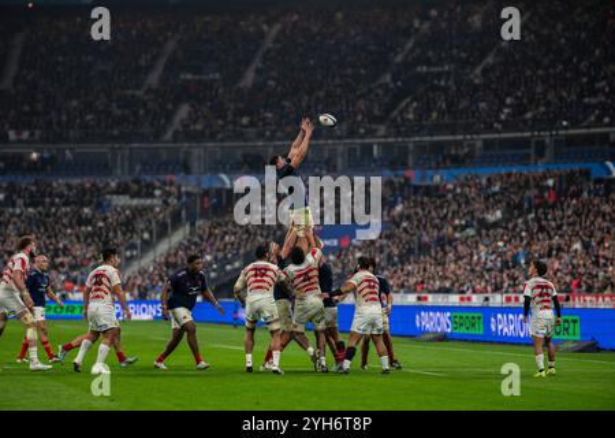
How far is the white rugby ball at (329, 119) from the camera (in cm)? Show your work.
Endpoints: (318, 120), (337, 120)
Actual size ~ 38.2 cm
Size in pixels = 337 - 318 = 19 px
Focal length ~ 1140 px
Depth = focal length * actual size / size in pixels = 1140 * 38.2 / 19 = 2292.0 cm
